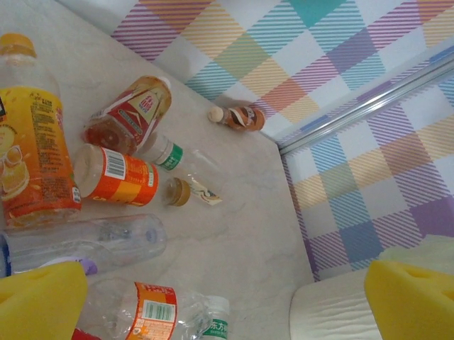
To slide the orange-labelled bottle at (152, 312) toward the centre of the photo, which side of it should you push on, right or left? left
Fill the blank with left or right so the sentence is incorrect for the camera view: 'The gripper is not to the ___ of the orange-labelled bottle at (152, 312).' right
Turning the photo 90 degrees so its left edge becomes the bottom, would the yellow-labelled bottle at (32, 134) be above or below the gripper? below
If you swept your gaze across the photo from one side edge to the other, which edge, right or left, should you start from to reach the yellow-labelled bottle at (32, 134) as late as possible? right
